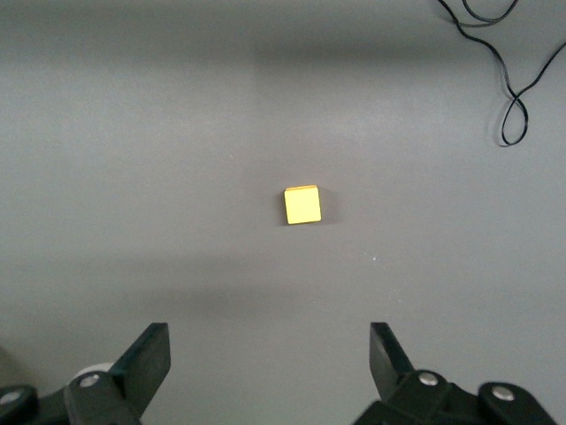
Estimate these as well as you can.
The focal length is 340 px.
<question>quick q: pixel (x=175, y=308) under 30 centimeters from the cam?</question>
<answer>no</answer>
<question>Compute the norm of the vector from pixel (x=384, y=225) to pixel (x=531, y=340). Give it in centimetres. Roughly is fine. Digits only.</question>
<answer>33</answer>
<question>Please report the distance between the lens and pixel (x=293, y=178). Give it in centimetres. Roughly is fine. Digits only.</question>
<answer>56</answer>
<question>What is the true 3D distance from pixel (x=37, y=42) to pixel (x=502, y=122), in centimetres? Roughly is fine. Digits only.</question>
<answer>75</answer>
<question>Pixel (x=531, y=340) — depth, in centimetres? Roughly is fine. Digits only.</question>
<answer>59</answer>
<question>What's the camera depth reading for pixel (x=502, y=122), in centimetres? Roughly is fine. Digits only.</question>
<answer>53</answer>
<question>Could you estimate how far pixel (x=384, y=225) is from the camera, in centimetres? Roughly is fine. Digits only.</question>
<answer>56</answer>
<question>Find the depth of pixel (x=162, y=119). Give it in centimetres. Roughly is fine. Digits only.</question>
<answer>55</answer>
